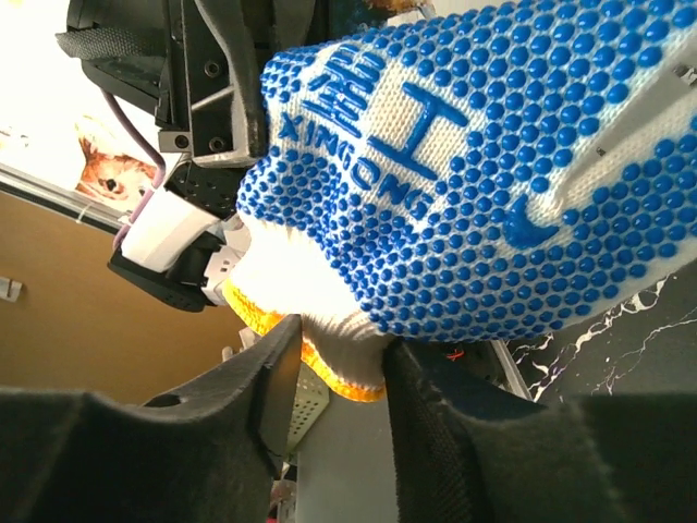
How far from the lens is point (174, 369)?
1098mm

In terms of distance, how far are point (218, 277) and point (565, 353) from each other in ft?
1.24

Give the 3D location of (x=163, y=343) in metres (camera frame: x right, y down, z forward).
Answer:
(-0.460, 0.192, 1.056)

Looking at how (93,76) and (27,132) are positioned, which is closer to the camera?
(93,76)

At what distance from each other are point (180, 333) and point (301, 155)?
1034mm

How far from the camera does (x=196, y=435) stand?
4.3cm

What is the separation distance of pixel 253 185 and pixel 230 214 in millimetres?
240

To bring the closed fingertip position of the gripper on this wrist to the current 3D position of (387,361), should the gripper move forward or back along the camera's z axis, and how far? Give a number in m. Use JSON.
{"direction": "back", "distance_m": 0.038}

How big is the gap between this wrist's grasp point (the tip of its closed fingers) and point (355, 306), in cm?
3.5

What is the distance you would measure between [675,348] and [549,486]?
0.37 m

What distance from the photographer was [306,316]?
12.9 centimetres

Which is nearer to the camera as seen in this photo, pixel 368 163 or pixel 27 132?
pixel 368 163

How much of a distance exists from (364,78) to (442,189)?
31 mm

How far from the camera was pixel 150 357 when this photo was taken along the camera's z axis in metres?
1.08

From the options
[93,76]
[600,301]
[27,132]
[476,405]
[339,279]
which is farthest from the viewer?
[27,132]

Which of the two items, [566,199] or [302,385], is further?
[302,385]

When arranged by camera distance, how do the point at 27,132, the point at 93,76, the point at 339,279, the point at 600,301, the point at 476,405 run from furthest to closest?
the point at 27,132
the point at 93,76
the point at 339,279
the point at 600,301
the point at 476,405

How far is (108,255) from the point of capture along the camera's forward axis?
0.94 meters

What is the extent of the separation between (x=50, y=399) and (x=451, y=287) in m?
0.08

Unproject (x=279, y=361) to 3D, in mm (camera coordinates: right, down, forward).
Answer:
(-16, 22, 99)

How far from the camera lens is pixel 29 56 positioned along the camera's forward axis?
604 millimetres

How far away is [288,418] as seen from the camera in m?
0.10

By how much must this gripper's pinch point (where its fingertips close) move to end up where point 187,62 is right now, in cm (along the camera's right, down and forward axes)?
(-6.3, -10.2, 2.3)

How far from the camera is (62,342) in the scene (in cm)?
104.2

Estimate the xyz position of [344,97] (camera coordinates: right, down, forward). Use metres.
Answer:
(-0.001, -0.039, 0.099)

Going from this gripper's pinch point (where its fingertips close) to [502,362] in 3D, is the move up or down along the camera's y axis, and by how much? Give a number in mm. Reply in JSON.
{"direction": "down", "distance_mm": 85}

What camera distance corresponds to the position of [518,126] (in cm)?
8.5
